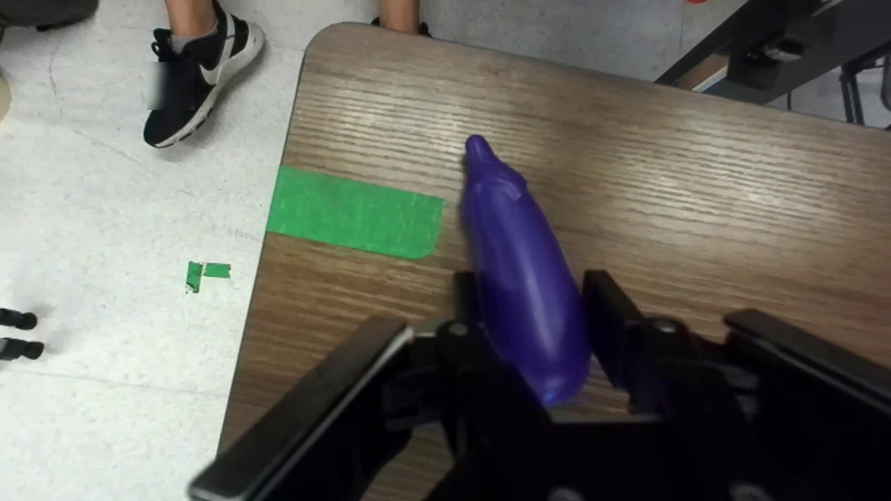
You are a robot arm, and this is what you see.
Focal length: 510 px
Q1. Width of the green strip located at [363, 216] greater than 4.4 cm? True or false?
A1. False

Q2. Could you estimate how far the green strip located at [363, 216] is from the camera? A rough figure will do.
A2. The camera is 19 cm from the green strip located at [363, 216].

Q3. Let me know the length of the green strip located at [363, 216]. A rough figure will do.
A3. I'd put the green strip located at [363, 216] at 6 cm.

